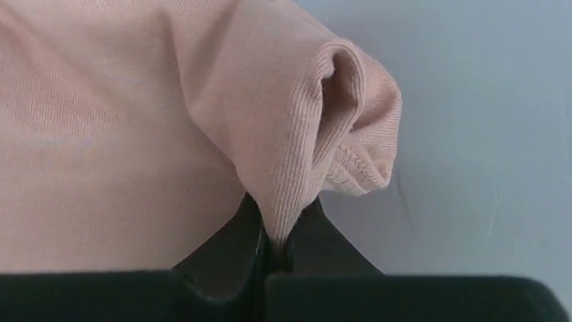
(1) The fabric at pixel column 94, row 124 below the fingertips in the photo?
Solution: No.
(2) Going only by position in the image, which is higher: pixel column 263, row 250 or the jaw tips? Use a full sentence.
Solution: The jaw tips are higher in the image.
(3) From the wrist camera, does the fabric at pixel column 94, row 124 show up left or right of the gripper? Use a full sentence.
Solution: To reach the fabric, the hand has to go left.
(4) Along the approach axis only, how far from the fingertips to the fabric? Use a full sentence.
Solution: The forward distance from the fingertips along the gripper's axis to the fabric is 1.3 inches.
